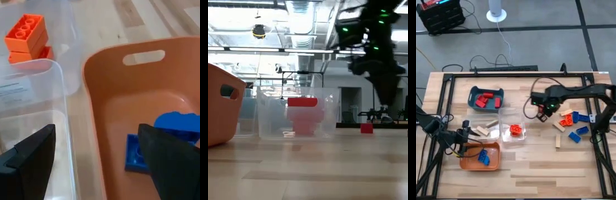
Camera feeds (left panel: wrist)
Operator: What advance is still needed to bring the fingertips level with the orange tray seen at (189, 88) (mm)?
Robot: 111 millimeters
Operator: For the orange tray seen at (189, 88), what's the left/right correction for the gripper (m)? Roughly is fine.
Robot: Right 0.12 meters
